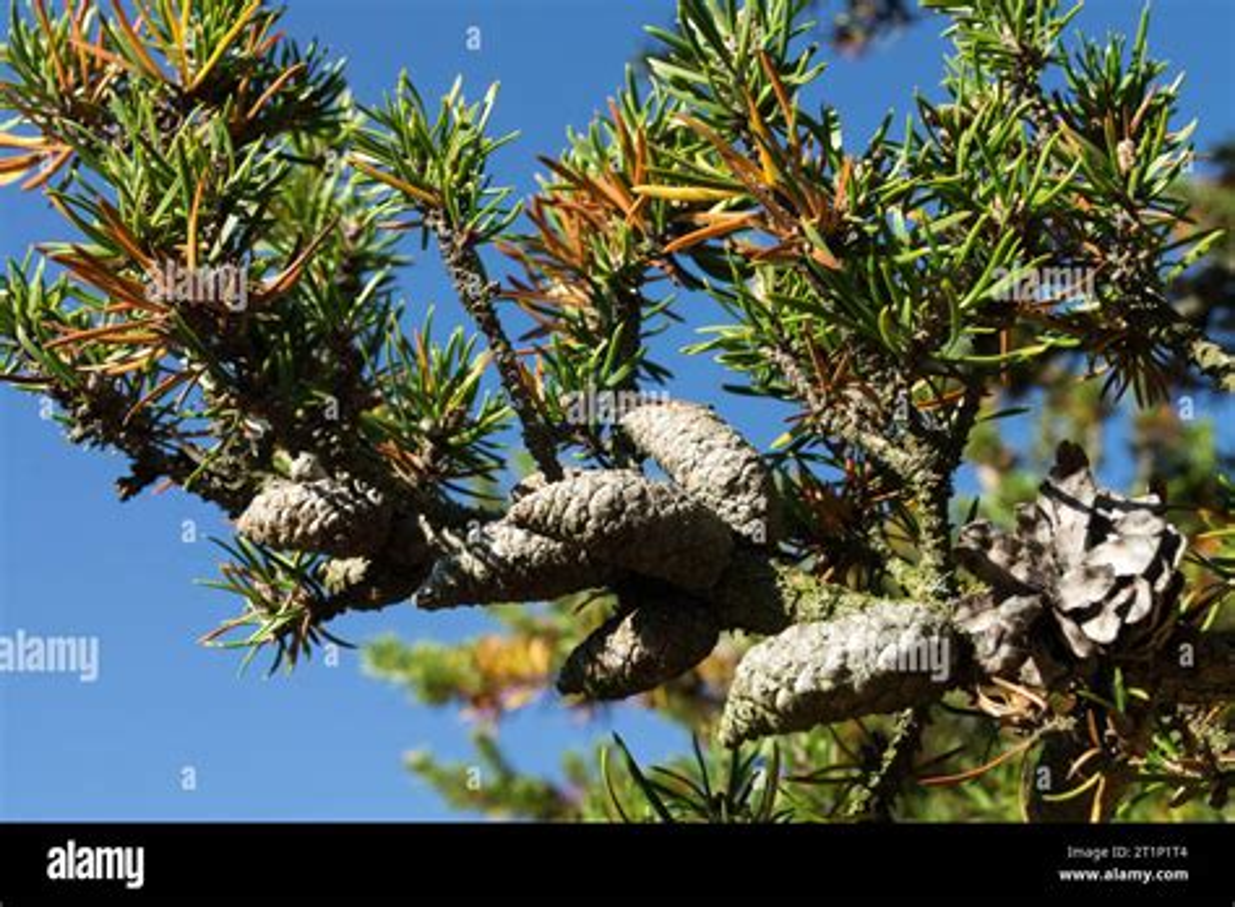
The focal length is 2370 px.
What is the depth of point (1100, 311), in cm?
52.4
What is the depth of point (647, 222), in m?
0.530
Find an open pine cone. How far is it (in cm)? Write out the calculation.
Position in the image: (1069, 574)
Endpoints: (975, 645), (1160, 506)
Size in the image = √((1160 - 975)² + (645 - 506)²) = 231 px
Actual size ≈ 4.3 cm
Distance from the camera = focal length × actual size / size in the image = 2370 × 4.3 / 231 = 44.1 cm
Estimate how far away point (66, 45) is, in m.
0.544
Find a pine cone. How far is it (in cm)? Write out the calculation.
Position in the image: (840, 671)
Endpoints: (725, 707), (952, 634)
Size in the image = √((952 - 725)² + (707 - 634)²) = 238 px
Actual size ≈ 4.4 cm
Distance from the camera = focal length × actual size / size in the image = 2370 × 4.4 / 238 = 43.8 cm
